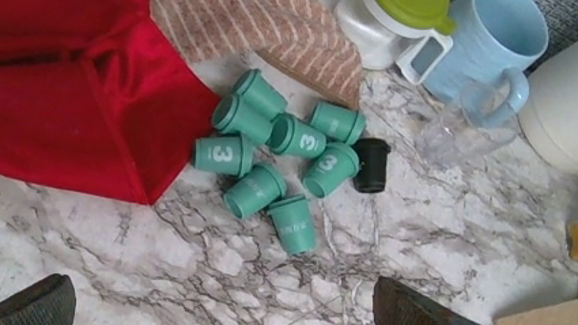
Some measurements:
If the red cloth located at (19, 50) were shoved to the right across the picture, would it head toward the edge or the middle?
the middle
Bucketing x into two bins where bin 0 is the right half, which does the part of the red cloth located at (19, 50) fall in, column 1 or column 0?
column 1
